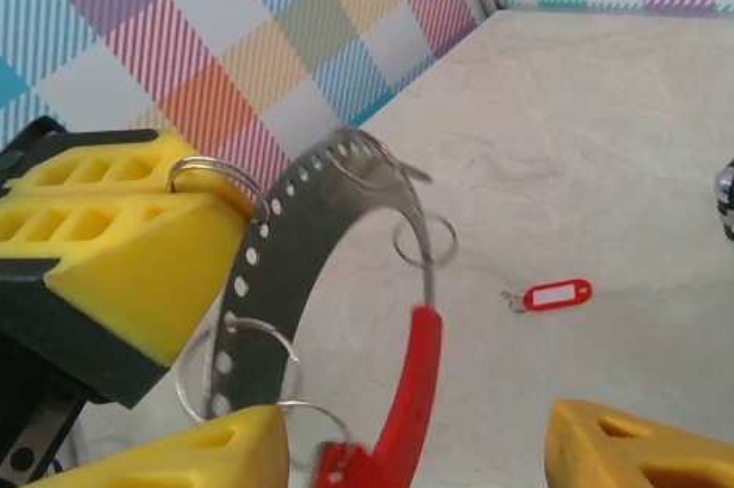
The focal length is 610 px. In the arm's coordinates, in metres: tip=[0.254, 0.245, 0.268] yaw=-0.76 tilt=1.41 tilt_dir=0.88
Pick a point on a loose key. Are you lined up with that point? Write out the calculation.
Loose key: pixel (555, 296)
Going straight down, the gripper lands: below the image
Gap right in the image ≈ 0.000 m
Gap up in the image ≈ 0.260 m
Image right, in the arm's axes = (cos(yaw), sin(yaw)) = (cos(-0.76), sin(-0.76)) = (0.725, -0.689)
Image up, in the arm's axes = (-sin(yaw), cos(yaw)) = (0.689, 0.725)
Move = gap right * image right + gap up * image up = 0.000 * (0.725, -0.689) + 0.260 * (0.689, 0.725) = (0.179, 0.189) m
Goal = tip + move = (0.254, 0.245) + (0.179, 0.189) = (0.433, 0.434) m
Distance to move = sqrt(0.179^2 + 0.189^2) = 0.260 m
Lined up (within 0.02 m)? 0.260 >= 0.02, so no
